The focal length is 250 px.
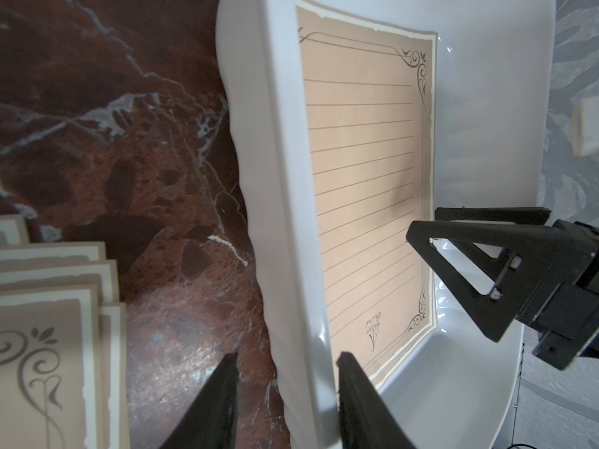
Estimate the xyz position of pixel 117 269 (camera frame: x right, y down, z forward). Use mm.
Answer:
(-75, 17, 100)

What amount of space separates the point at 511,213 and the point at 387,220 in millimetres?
103

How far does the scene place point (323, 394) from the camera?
0.076m

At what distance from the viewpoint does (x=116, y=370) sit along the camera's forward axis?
9.9 centimetres

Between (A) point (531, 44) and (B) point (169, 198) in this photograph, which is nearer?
(B) point (169, 198)

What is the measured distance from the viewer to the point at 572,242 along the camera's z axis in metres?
0.133

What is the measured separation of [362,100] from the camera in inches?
6.77

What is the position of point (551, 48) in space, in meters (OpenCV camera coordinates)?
(0.176, -0.116, 0.184)

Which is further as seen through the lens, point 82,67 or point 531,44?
point 531,44

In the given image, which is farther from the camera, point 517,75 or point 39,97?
point 517,75

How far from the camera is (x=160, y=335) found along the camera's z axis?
114 millimetres

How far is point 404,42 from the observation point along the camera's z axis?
0.624 ft

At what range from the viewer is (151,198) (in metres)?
0.105

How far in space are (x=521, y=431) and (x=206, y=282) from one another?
3.126ft

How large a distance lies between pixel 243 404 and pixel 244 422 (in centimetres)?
1.2

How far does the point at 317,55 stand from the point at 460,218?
0.601 feet

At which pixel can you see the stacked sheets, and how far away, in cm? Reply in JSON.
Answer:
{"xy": [8, 350], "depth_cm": 8.1}

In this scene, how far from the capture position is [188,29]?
105 mm
